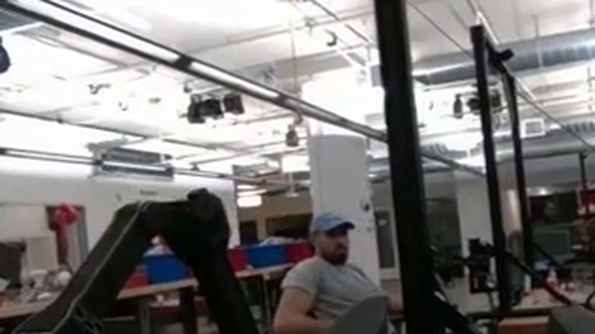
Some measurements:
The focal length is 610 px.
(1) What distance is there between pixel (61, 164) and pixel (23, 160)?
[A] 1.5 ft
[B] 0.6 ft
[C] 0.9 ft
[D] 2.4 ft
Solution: [C]
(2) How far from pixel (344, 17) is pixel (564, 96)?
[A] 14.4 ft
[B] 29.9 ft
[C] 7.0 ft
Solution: [C]
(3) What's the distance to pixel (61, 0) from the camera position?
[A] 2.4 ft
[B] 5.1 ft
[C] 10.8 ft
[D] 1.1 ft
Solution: [C]
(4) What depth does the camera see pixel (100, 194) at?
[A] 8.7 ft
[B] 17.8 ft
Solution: [B]
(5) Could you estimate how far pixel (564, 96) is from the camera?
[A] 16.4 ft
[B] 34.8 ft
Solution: [A]
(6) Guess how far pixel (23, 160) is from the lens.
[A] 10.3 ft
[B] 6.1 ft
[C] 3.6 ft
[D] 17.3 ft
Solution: [D]
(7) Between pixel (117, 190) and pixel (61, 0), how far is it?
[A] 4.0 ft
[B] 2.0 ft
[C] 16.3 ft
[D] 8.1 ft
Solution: [D]
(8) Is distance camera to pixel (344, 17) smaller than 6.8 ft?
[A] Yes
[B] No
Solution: [B]
